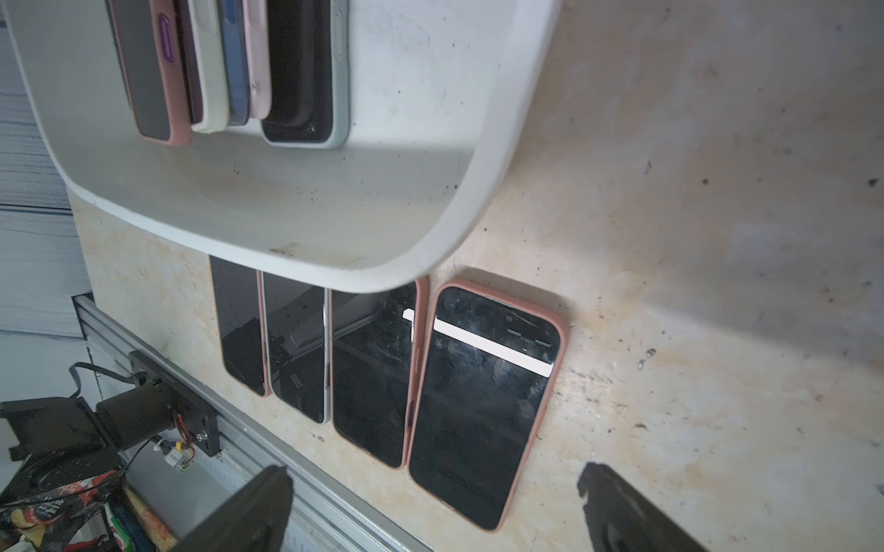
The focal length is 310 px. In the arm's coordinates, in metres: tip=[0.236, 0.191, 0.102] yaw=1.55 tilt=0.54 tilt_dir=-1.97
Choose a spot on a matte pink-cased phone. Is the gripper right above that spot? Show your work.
Matte pink-cased phone: at (256, 47)
Spot straight below the gripper: (511, 356)
Offset right in the image ≈ -0.144 m
Offset up in the image ≈ 0.146 m
Image right, in the arm's axes = (cos(yaw), sin(yaw)) = (cos(1.55), sin(1.55)) = (0.021, 1.000)
Image up, in the arm's axes = (-sin(yaw), cos(yaw)) = (-1.000, 0.021)
Move = offset right * image right + offset up * image up = -0.144 * (0.021, 1.000) + 0.146 * (-1.000, 0.021) = (-0.149, -0.141) m
Target = tip + move = (0.236, 0.191) + (-0.149, -0.141) = (0.087, 0.050) m
Length of the move = sqrt((-0.149)^2 + (-0.141)^2) = 0.205 m
Lined up (within 0.02 m)? 0.205 >= 0.02, so no
